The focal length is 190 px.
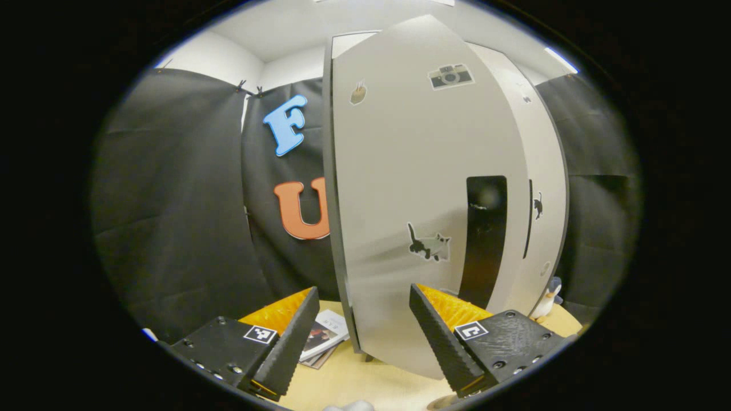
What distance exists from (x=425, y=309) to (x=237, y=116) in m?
1.097

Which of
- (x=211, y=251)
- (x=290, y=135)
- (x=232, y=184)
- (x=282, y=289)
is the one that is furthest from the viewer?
(x=282, y=289)

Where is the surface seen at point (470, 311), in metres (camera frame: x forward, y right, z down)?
(0.086, 0.069, 0.076)

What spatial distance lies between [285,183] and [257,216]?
257mm

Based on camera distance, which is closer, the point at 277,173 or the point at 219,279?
the point at 219,279

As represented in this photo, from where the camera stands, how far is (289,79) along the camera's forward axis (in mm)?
731

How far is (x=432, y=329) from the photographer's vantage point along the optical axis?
0.084 m

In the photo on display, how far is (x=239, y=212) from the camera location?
71.8 cm

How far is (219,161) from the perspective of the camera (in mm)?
607

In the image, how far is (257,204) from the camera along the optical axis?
0.814 m

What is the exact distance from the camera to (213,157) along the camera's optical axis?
0.572m

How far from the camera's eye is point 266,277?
866 millimetres

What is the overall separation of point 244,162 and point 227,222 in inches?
14.02

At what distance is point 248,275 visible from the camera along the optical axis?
0.706m

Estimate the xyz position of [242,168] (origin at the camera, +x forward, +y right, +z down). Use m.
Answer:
(0.763, -0.623, -0.229)

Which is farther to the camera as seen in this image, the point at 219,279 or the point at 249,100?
the point at 249,100

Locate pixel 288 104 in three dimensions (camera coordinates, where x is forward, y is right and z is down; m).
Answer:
(0.743, -0.394, -0.608)

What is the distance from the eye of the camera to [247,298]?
0.662m

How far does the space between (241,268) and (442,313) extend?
35.45 inches

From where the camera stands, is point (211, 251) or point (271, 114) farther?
point (271, 114)

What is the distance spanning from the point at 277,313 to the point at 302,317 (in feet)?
0.056

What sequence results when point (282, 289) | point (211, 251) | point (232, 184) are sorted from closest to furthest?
1. point (211, 251)
2. point (232, 184)
3. point (282, 289)

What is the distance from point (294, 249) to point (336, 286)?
30.2 centimetres
